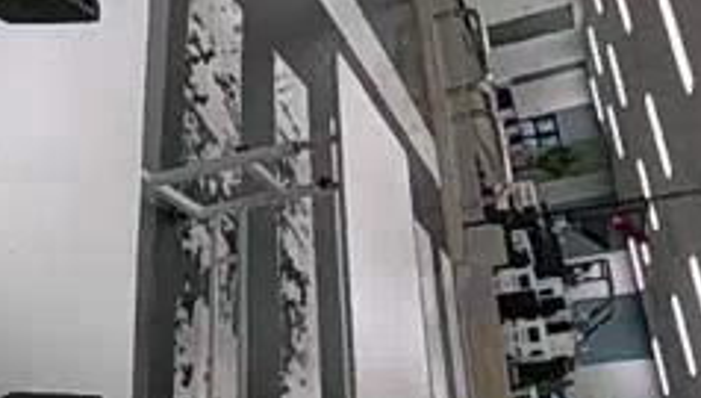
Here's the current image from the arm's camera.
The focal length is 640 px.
The spot at <675, 272> is at a depth of 27.3 feet.
The image puts the spot at <699, 181> at a depth of 21.2 feet.
Measured point to point, the spot at <699, 181> and the spot at <416, 145> are 9.8 feet apart.
The range offset of the spot at <416, 145> beyond the spot at <319, 213> is 8.6 feet.
The spot at <387, 293> is at a depth of 4.9 feet.
Measured from the camera, the spot at <166, 140> is 6.8 feet away.
From where the picture was taken, the spot at <346, 51> is about 13.9 feet away.
